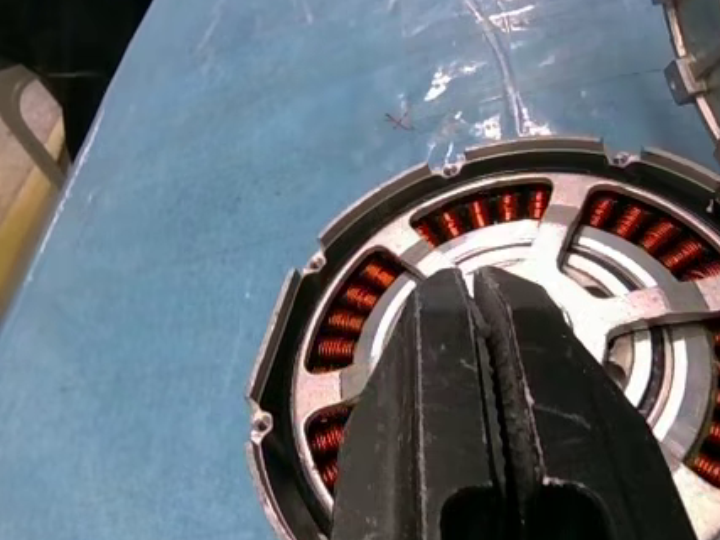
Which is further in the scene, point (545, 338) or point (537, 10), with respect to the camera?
point (537, 10)

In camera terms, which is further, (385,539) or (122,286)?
(122,286)

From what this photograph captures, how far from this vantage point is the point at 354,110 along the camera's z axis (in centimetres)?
22.2

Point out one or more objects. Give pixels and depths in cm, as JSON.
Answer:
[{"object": "spoked rotor", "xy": [567, 201], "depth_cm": 13.1}, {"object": "motor housing", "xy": [289, 358], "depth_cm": 13.5}]

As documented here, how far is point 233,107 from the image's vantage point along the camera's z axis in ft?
0.805

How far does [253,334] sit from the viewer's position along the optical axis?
17.6cm

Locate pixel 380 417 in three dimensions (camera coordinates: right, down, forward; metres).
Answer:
(0.002, 0.015, 0.070)

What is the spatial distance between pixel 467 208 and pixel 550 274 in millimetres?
28

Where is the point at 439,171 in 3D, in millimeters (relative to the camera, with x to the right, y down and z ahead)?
(18, -22, 146)

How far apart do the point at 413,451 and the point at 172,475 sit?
112 millimetres

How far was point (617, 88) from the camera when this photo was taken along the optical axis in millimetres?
190

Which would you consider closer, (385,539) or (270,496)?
(385,539)

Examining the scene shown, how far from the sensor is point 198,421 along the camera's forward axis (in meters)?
0.166

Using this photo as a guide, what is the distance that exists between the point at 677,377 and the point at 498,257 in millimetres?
39

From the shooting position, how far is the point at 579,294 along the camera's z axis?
119 mm

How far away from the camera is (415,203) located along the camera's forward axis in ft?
0.480

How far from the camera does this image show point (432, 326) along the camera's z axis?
7.7 cm

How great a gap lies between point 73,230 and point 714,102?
0.653ft
